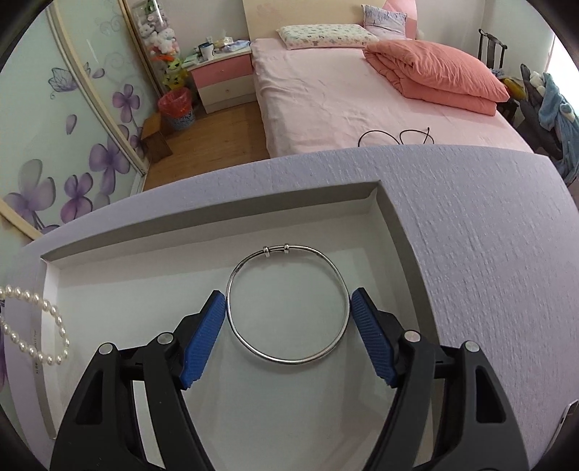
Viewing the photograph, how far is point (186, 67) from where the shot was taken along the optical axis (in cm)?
112.9

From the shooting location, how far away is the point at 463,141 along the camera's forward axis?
1.984 ft

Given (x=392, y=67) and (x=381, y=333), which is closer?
(x=381, y=333)

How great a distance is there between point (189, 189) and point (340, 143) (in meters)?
0.543

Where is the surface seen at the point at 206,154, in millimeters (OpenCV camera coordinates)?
(-517, -508, 1270)

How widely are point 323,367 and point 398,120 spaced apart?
829mm

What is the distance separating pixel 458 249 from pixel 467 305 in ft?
0.139

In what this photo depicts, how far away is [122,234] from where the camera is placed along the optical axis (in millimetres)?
131

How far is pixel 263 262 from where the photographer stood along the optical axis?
13.5 centimetres

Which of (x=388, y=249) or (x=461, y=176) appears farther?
(x=461, y=176)

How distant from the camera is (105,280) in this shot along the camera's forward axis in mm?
137

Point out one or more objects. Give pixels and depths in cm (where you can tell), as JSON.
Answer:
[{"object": "thin silver bangle", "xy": [290, 304]}, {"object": "lilac-covered table", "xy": [489, 254]}, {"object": "white tray", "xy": [109, 283], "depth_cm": 13.6}]

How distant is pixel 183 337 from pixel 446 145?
270mm

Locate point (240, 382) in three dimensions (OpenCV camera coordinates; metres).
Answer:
(-0.027, 0.083, 0.105)

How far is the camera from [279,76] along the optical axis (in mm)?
866

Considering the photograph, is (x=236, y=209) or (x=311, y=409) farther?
(x=236, y=209)

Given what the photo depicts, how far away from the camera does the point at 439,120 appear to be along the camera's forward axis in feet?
2.182

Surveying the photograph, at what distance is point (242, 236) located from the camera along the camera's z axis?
142mm
